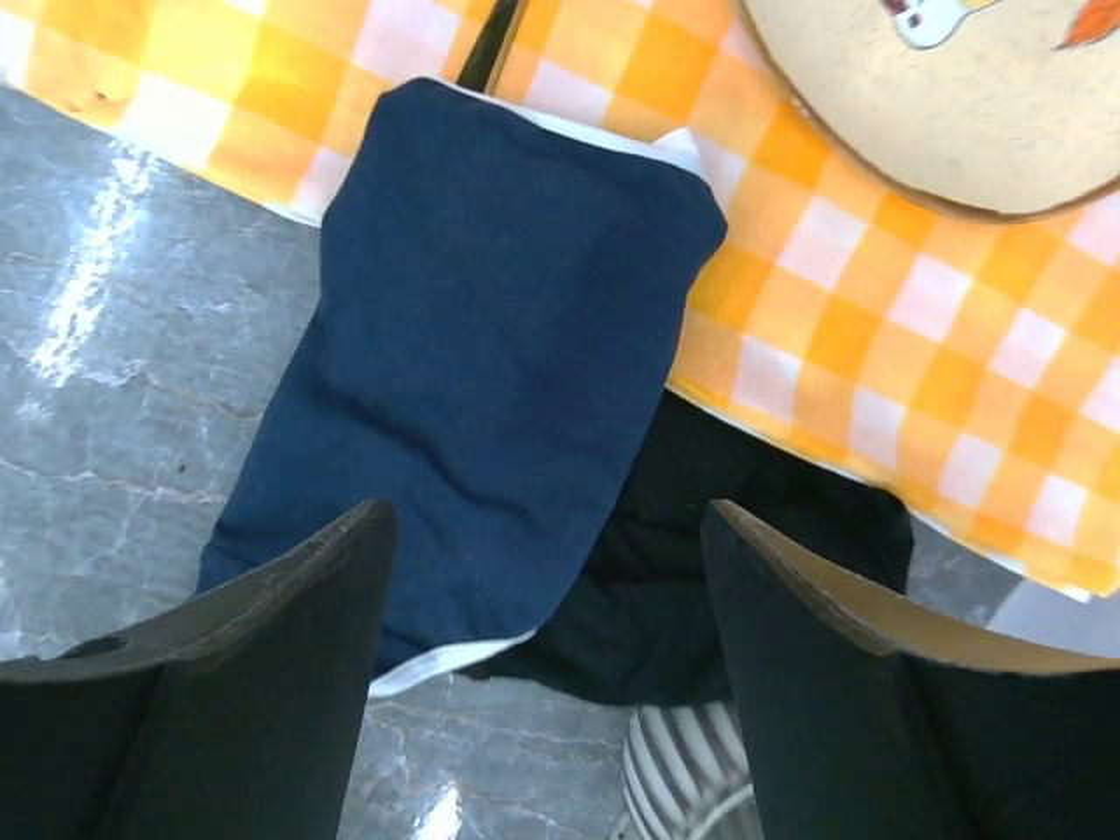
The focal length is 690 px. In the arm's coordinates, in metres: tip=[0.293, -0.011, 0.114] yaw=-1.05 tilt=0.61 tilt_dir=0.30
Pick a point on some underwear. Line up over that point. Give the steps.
Underwear: pixel (473, 350)
Spot straight below the gripper: (519, 435)
Offset right in the picture ≈ -0.012 m
Offset up in the picture ≈ 0.027 m
Picture right, in the arm's axes = (cos(yaw), sin(yaw)) = (cos(-1.05), sin(-1.05)) = (0.498, -0.867)
Picture up, in the arm's axes = (-sin(yaw), cos(yaw)) = (0.867, 0.498)
Move = offset right · picture right + offset up · picture up = -0.012 · (0.498, -0.867) + 0.027 · (0.867, 0.498) = (0.017, 0.024) m
Goal = tip + move = (0.293, -0.011) + (0.017, 0.024) = (0.310, 0.013) m
Distance to move = √(0.017² + 0.024²) = 0.029 m
Lined up already (within 0.02 m)? 0.029 ≥ 0.02, so no
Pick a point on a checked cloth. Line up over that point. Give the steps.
Checked cloth: pixel (840, 280)
Spot straight below the gripper: (519, 435)
Offset right in the picture ≈ 0.119 m
Offset up in the picture ≈ 0.042 m
Picture right, in the arm's axes = (cos(yaw), sin(yaw)) = (cos(-1.05), sin(-1.05)) = (0.498, -0.867)
Picture up, in the arm's axes = (-sin(yaw), cos(yaw)) = (0.867, 0.498)
Move = offset right · picture right + offset up · picture up = 0.119 · (0.498, -0.867) + 0.042 · (0.867, 0.498) = (0.096, -0.082) m
Goal = tip + move = (0.293, -0.011) + (0.096, -0.082) = (0.389, -0.093) m
Distance to move = √(0.096² + (-0.082)²) = 0.126 m
Lined up already (within 0.02 m)? 0.126 ≥ 0.02, so no
